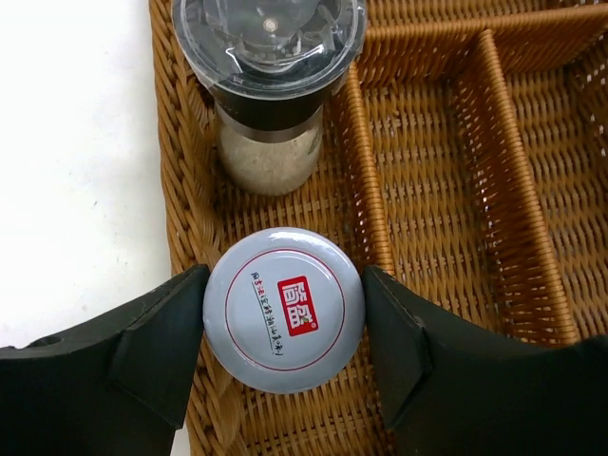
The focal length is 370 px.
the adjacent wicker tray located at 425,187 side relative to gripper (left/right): right
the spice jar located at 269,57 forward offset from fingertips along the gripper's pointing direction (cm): 3
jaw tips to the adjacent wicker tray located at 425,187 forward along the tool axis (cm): 10
